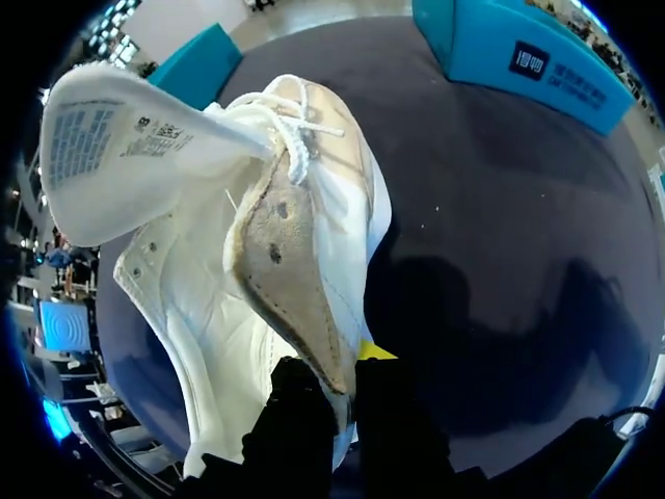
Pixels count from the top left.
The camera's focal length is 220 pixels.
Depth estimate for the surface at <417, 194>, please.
18.2 centimetres
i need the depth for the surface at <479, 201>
16.9 centimetres
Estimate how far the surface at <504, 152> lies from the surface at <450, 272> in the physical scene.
15.0 centimetres
